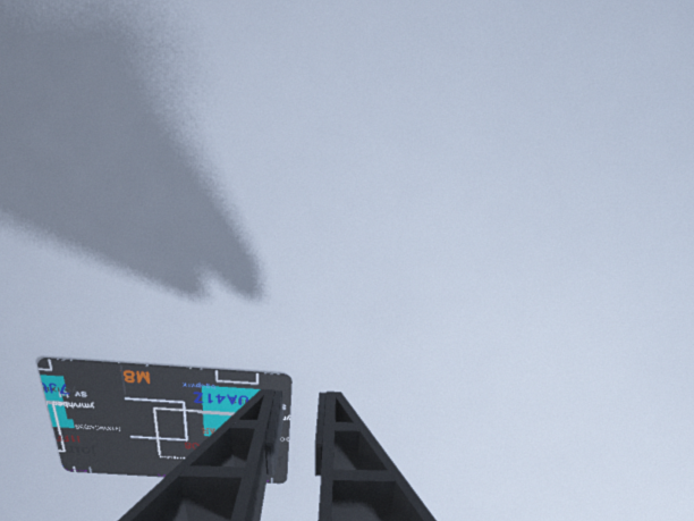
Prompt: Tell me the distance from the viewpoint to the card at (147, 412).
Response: The card at (147, 412) sits about 16.3 centimetres away.

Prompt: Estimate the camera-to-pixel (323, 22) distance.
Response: Roughly 11.1 centimetres from the viewpoint.

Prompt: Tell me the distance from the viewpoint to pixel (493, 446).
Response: Close to 17.3 centimetres.

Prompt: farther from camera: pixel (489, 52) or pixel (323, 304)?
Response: Pixel (323, 304) is deeper.

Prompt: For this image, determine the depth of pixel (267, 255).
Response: Somewhere near 13.8 centimetres.

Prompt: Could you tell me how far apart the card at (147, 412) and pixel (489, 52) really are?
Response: Approximately 15.9 centimetres.

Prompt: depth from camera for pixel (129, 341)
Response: The camera is 15.1 centimetres from pixel (129, 341).

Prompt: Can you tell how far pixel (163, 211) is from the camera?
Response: Estimated at 13.2 centimetres.

